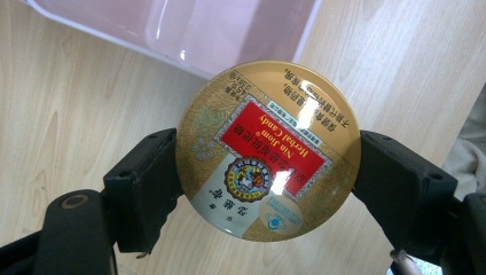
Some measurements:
* **the round candy tin at pixel <268, 148> breadth:** 0.07 m
